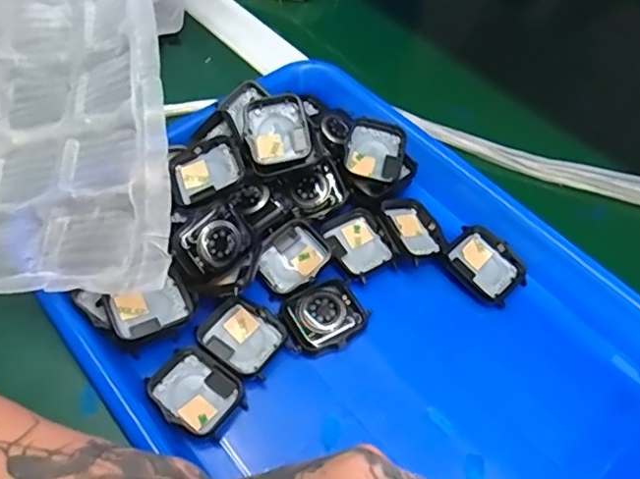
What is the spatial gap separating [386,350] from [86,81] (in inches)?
9.50

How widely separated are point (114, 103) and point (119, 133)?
0.020m

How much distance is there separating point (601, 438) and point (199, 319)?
217mm

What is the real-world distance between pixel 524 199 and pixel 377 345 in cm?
17.0

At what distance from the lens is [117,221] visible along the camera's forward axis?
0.314 metres

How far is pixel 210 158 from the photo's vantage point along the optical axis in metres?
0.340

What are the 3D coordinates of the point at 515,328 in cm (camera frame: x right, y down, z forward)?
(11.0, 5.0, 33.3)

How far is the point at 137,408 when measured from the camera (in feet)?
0.957

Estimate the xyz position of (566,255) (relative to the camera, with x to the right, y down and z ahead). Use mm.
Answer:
(146, 10, 351)

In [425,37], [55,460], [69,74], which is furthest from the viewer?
[425,37]

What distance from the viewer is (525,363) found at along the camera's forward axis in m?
0.323

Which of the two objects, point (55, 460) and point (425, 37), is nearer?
point (55, 460)

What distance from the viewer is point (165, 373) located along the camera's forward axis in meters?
0.303

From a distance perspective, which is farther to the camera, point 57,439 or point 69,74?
point 69,74

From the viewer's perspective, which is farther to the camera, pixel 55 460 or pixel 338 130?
pixel 338 130

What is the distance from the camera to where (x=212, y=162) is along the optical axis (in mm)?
340

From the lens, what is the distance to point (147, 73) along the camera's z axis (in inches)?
12.50

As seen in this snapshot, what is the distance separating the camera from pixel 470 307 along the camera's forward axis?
1.114 feet

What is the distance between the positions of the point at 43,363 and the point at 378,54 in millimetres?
2140

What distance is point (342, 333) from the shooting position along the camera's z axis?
0.322 meters

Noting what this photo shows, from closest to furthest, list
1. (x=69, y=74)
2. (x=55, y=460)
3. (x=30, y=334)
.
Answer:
(x=55, y=460) → (x=30, y=334) → (x=69, y=74)

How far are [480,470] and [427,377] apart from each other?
0.173 feet

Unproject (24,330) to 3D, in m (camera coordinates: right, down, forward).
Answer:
(-0.158, 0.049, 0.305)
